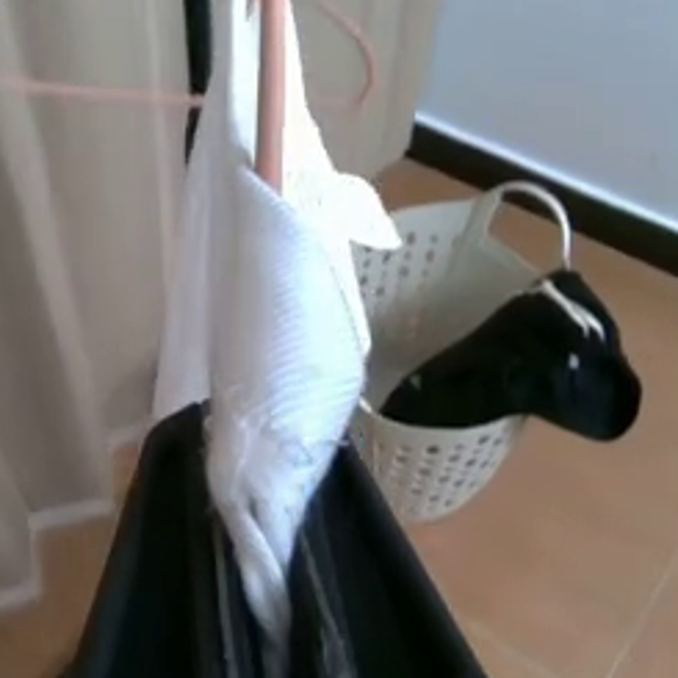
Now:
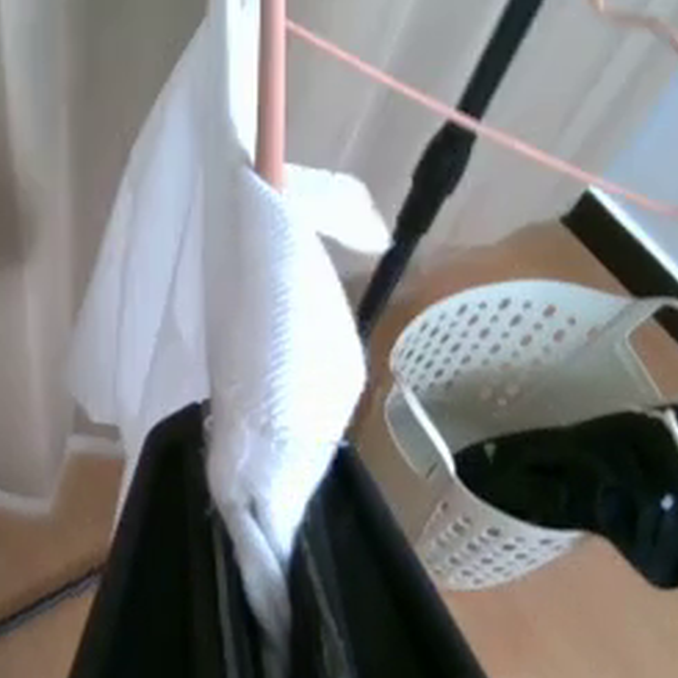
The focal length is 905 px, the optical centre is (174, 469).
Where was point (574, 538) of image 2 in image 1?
[506, 426]
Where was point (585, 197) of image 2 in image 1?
[416, 128]
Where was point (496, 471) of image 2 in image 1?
[424, 397]
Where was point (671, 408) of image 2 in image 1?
[546, 278]
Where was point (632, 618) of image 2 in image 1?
[601, 478]
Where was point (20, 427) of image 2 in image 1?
out of view
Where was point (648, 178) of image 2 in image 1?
[460, 90]
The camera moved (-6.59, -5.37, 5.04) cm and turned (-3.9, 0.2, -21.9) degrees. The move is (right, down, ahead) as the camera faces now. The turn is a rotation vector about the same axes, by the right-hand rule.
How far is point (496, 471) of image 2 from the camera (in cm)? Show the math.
Match in image 1: (424, 397)
Lens distortion: small
Corrected for the turn = (424, 397) rotated by (3.9, -0.2, 21.9) degrees = (442, 435)
Parallax in x = 442 − 496 = -54 px
Pixels from centre = 442 − 174 = 268 px
Depth = (focal length × move right − pixels from centre × move ahead) / parallax = (905 × (-6.59) − 268 × 5.04) / (-54) = (-5963.95 − 1350.72) / (-54) = -7314.67 / (-54) = 135.5 cm
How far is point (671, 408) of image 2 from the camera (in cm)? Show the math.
Match in image 1: (546, 278)
Lens distortion: small
Corrected for the turn = (546, 278) rotated by (3.9, -0.2, 21.9) degrees = (603, 369)
Parallax in x = 603 − 671 = -68 px
Pixels from centre = 603 − 174 = 429 px
Depth = (focal length × move right − pixels from centre × move ahead) / parallax = (905 × (-6.59) − 429 × 5.04) / (-68) = (-5963.95 − 2162.16) / (-68) = -8126.11 / (-68) = 119.5 cm
